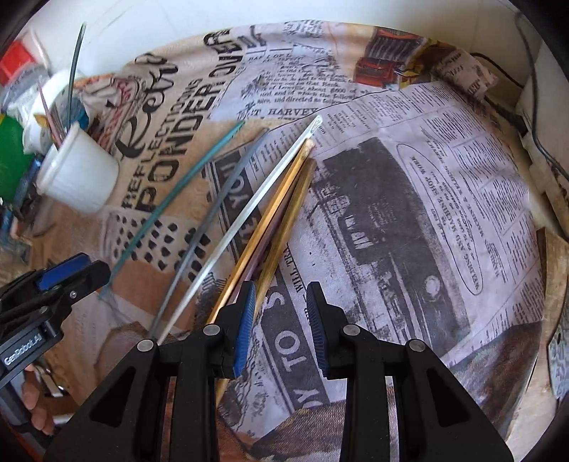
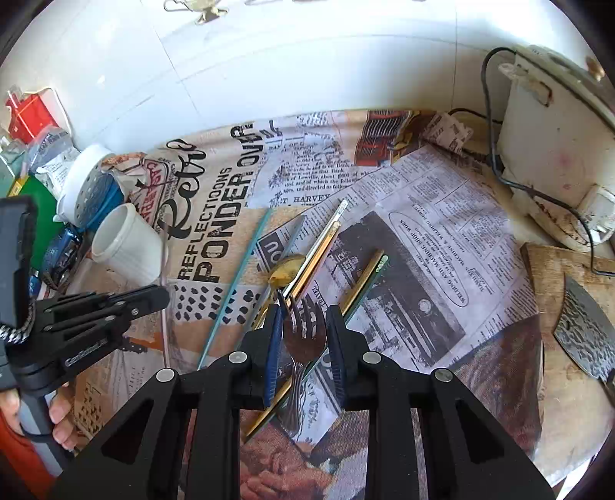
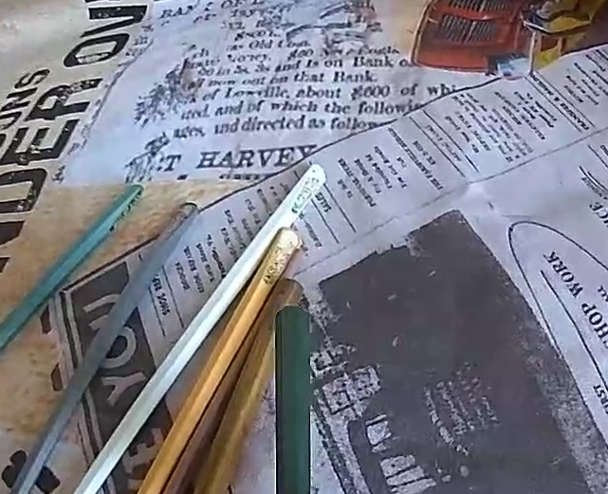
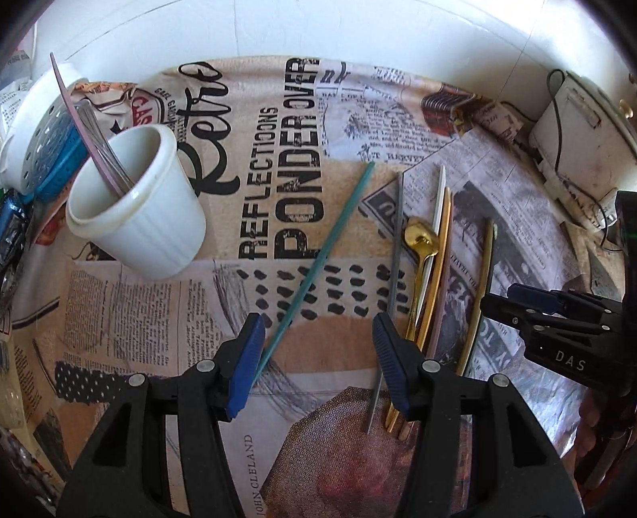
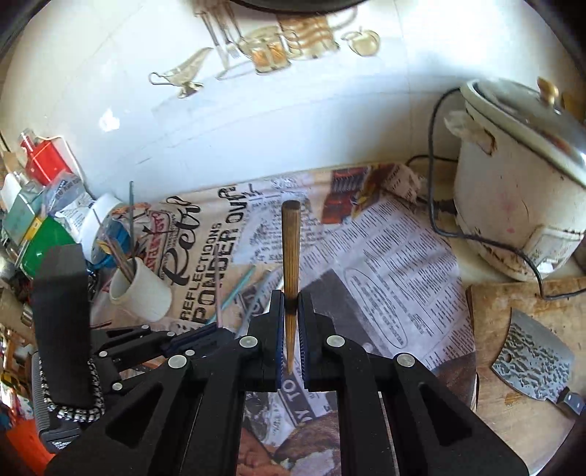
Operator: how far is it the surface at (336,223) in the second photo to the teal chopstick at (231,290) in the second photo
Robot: ~0.141 meters.
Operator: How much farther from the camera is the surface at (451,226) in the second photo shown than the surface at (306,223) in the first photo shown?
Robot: 0.087 meters.
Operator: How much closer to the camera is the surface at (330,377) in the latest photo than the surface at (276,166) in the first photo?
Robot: 0.098 meters.
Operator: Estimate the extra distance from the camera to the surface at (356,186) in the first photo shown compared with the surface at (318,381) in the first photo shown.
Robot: ~0.032 meters.
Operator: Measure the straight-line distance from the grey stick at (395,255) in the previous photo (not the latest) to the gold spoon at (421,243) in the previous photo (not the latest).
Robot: ~0.029 meters.
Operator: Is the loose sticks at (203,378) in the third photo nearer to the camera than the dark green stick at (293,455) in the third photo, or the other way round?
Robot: The dark green stick.
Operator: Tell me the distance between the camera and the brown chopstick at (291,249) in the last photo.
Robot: ~0.094 meters.
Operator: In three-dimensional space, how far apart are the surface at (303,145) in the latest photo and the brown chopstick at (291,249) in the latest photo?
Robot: ~0.322 meters.
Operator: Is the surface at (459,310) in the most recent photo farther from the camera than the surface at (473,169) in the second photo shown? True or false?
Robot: False.
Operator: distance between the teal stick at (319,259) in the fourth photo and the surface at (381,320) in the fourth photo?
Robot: ~0.090 meters.
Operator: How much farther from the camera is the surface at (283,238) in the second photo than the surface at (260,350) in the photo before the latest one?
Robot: 0.171 meters.
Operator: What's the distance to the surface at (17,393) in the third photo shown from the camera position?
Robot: ~0.186 meters.
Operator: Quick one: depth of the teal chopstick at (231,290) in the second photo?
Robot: ~0.258 meters.
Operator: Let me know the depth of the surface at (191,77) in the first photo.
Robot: ~0.255 meters.
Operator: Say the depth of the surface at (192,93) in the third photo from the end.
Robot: ~0.265 meters.
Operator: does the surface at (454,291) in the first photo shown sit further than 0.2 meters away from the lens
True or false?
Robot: False.
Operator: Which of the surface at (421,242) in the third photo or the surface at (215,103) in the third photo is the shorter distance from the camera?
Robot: The surface at (421,242) in the third photo.
